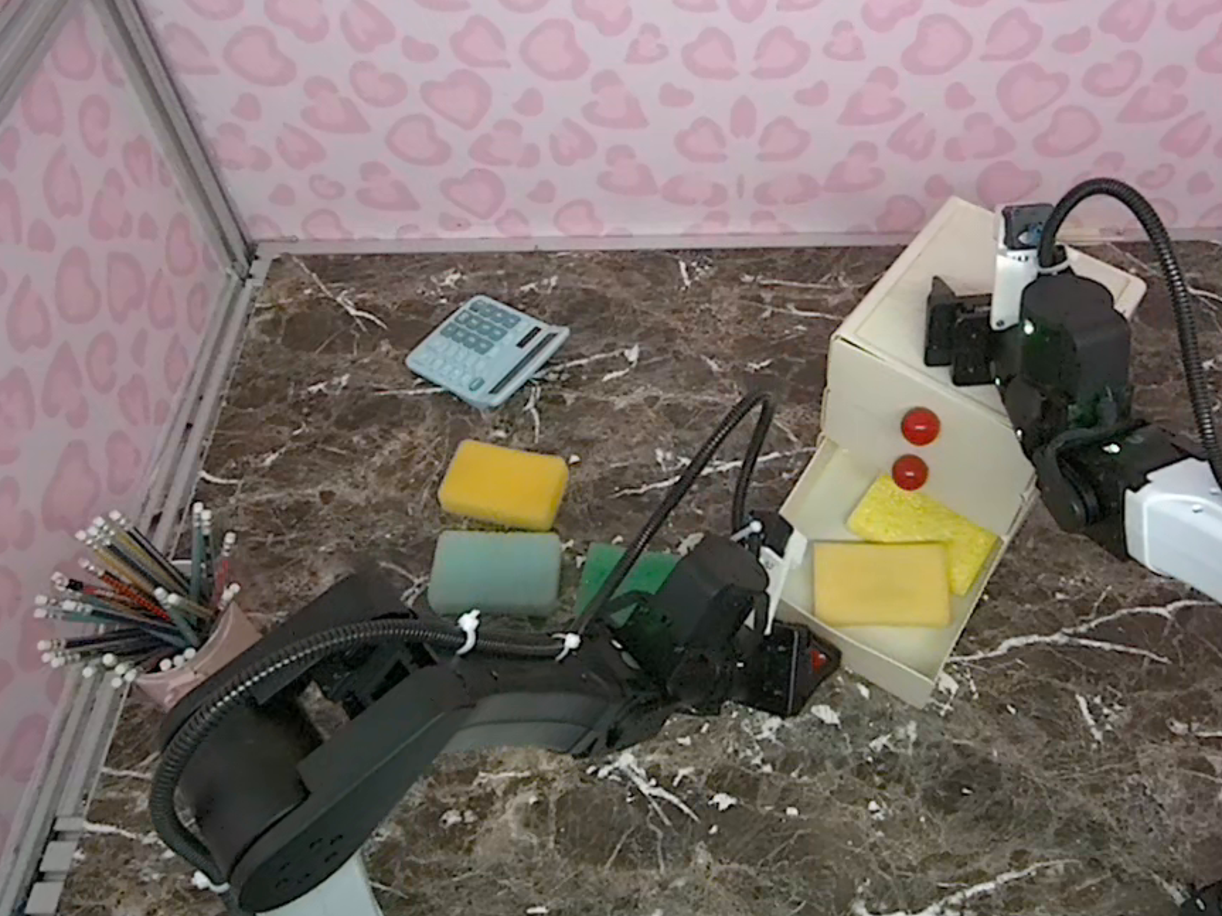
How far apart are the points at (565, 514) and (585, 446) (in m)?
0.075
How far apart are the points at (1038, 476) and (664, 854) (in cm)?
41.5
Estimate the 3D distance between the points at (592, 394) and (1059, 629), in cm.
50.0
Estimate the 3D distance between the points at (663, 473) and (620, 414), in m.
0.085
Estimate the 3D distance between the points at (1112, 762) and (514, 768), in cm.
48.5
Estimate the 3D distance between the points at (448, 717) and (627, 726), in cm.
21.9
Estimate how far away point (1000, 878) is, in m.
0.806
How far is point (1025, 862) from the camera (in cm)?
81.1
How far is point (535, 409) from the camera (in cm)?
109.1
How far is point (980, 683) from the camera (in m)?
0.903
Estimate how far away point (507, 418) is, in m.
1.084
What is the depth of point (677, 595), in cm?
71.4
